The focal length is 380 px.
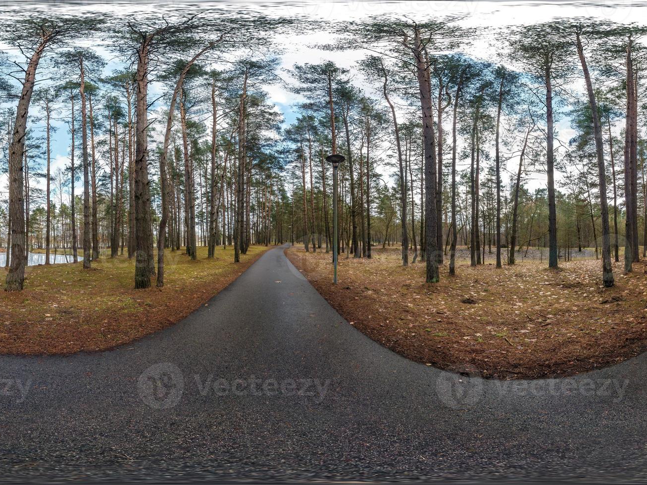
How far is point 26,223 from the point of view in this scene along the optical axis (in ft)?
74.5

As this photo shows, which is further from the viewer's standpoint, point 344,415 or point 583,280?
point 583,280

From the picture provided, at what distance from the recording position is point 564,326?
755 centimetres

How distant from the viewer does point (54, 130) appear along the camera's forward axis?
60.7ft

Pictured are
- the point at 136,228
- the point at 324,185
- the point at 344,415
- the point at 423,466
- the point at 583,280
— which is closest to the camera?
the point at 423,466

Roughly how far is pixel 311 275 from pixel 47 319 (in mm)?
9419

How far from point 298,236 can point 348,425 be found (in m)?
47.4

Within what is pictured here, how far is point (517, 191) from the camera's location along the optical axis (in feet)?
65.7

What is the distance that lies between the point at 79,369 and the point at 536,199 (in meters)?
36.0

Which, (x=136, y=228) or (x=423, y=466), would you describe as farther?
(x=136, y=228)

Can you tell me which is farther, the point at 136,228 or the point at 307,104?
the point at 307,104

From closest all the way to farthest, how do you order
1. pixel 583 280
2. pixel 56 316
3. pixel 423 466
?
pixel 423 466, pixel 56 316, pixel 583 280

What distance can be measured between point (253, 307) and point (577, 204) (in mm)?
31740

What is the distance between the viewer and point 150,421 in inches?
136

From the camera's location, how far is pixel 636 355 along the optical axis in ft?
19.0

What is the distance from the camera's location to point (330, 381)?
462 centimetres

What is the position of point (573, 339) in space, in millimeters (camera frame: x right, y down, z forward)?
(3871, 1526, 6609)

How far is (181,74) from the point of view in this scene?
38.3 ft

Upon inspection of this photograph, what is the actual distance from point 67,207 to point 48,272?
43840 mm

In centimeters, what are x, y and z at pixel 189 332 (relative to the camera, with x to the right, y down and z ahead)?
(-235, 157, 633)

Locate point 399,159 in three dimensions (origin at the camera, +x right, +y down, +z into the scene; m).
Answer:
(3.84, -4.41, 20.79)

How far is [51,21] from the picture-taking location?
7.09 meters

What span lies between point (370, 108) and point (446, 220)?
2244cm
